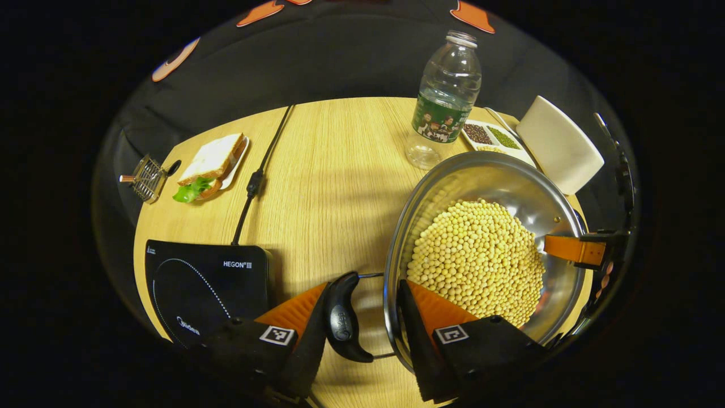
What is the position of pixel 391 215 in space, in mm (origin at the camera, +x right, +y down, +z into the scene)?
(33, 15, 209)

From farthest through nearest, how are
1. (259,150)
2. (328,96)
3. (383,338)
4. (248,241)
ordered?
(328,96), (259,150), (248,241), (383,338)

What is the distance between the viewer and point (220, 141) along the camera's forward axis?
230 mm

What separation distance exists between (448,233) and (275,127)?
35.0 cm

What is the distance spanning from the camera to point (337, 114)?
310mm

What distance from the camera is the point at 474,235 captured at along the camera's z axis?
0.556 feet

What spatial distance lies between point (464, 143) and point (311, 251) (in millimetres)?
315

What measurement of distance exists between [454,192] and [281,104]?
0.44 m

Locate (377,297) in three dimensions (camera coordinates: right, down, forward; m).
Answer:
(0.014, 0.107, 0.160)

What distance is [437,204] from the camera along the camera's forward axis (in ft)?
0.57

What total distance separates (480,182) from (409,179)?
9.5 cm

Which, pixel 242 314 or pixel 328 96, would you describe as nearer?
pixel 242 314

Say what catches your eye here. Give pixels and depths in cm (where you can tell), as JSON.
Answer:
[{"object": "table", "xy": [328, 187], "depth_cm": 22.5}, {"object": "induction cooktop", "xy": [198, 283]}, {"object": "pot", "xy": [481, 249], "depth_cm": 16.0}, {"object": "water bottle", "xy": [444, 99]}]

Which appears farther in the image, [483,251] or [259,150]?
[259,150]

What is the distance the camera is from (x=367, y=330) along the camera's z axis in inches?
5.50

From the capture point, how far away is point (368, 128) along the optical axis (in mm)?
288

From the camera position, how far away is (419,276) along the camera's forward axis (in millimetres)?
153

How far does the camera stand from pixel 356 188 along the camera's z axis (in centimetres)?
22.6
